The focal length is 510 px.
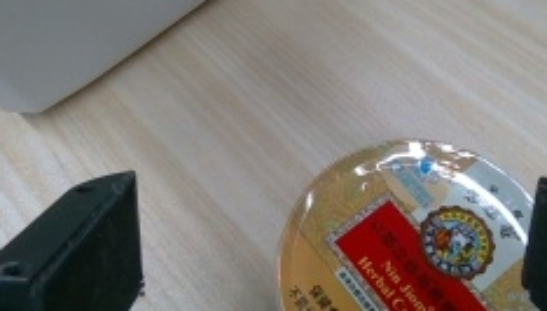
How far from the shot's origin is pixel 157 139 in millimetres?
165

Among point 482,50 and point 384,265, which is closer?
point 384,265

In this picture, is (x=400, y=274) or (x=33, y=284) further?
(x=400, y=274)

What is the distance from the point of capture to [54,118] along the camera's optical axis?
0.554 ft

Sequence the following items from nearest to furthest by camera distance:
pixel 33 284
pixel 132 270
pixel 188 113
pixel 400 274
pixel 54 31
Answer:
1. pixel 33 284
2. pixel 132 270
3. pixel 400 274
4. pixel 54 31
5. pixel 188 113

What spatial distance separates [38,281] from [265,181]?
100 mm

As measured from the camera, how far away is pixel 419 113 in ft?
0.543

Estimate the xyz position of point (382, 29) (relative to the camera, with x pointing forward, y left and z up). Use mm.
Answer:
(179, -38, 44)

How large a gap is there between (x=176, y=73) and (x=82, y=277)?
0.111 metres

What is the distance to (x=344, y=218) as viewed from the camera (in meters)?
0.122

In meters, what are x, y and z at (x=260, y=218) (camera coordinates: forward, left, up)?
(0.153, 0.004, -0.019)

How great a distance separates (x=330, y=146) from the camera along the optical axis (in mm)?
162

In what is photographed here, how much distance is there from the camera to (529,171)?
15.7cm

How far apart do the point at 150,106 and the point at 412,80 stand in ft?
0.288

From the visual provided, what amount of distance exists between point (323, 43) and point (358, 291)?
3.67 inches

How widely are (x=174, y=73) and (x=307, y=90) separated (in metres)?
0.046

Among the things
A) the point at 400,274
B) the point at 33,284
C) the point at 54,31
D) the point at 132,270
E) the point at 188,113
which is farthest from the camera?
the point at 188,113

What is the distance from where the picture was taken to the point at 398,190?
0.124m

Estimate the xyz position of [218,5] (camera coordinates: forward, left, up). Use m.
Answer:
(0.184, 0.020, 0.054)

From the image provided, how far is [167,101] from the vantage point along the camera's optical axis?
170 mm

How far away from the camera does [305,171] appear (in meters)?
0.159

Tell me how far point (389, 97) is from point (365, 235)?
6.3 cm
